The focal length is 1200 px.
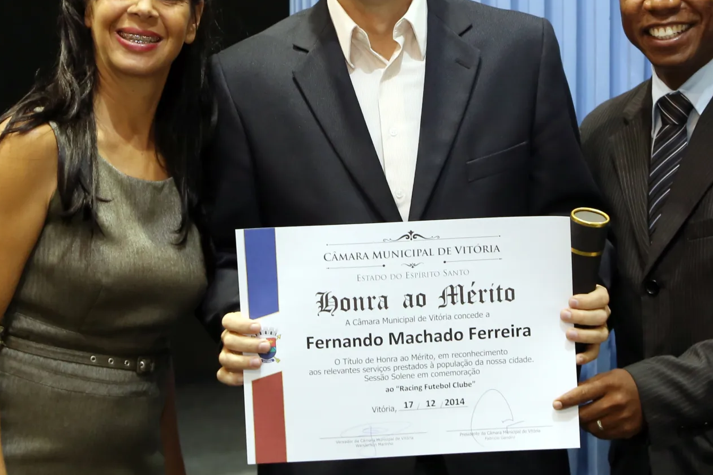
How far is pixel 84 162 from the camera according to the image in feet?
6.04

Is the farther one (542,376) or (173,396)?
(173,396)

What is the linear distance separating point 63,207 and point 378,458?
2.00ft

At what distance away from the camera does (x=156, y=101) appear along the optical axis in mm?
1960

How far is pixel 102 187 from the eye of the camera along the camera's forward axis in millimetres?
1856

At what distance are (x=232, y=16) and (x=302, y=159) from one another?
5.39 metres

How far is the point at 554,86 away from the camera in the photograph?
1830mm

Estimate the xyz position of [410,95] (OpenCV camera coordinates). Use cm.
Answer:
(8, -22, 182)

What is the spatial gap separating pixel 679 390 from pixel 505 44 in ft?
1.91

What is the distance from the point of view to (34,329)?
189 centimetres

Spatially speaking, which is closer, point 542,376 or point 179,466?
point 542,376

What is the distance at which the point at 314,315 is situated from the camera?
1.68 m

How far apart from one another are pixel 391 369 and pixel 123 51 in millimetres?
645

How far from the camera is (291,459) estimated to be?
170 cm

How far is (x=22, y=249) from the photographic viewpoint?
1.84m

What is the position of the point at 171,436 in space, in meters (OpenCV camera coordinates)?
(-0.33, 0.35, 2.14)

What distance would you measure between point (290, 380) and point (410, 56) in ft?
1.74

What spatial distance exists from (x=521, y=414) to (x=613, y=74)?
105 centimetres

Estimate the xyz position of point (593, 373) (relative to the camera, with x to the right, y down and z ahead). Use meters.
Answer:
(0.50, 0.29, 2.52)

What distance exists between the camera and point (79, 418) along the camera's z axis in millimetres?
1881

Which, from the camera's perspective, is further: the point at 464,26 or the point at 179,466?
the point at 179,466
